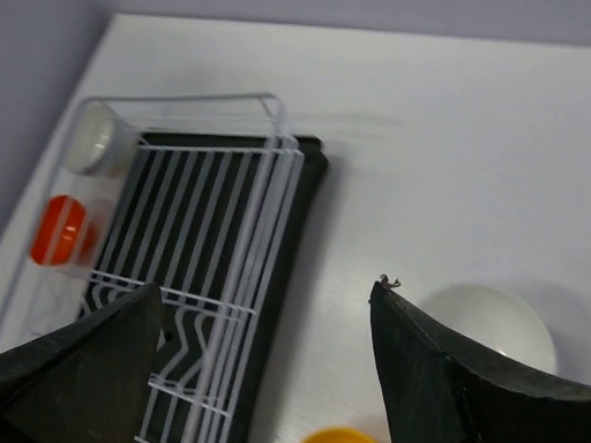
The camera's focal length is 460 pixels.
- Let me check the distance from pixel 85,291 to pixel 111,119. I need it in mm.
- I'd say 267 mm.
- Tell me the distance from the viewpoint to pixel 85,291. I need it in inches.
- It's 24.0 in away.
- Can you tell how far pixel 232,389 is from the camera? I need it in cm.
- 47.3 cm.
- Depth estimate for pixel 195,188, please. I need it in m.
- That's 0.587 m.
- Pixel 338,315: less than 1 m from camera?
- Yes
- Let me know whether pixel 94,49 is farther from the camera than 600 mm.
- Yes
